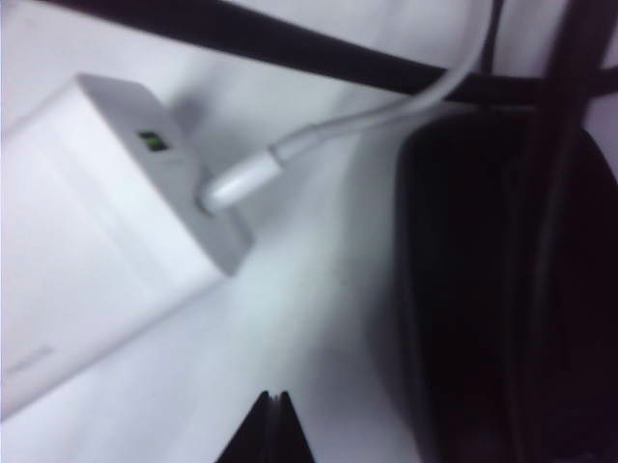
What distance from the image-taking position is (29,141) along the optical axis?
79mm

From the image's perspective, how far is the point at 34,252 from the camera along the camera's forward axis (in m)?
0.08

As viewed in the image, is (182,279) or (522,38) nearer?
(182,279)

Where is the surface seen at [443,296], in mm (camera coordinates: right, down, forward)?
(31, 16, 104)

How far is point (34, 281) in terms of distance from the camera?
0.271ft

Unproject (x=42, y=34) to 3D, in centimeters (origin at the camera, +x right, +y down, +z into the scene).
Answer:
(-7.0, -5.1, 11.4)

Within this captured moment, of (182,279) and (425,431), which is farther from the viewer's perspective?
(425,431)

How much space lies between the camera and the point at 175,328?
0.13m

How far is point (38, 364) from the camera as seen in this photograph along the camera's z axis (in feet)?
0.28

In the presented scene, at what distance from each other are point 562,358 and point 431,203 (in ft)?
0.15

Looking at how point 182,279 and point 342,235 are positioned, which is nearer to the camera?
point 182,279

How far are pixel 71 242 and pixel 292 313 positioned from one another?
0.07 meters

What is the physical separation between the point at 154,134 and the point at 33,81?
4.8 cm

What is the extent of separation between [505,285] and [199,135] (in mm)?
89

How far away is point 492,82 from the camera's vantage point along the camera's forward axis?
12.7cm

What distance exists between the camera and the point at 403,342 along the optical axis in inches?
4.97

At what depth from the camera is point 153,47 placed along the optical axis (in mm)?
118

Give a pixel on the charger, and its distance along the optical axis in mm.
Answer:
(98, 222), 81 mm
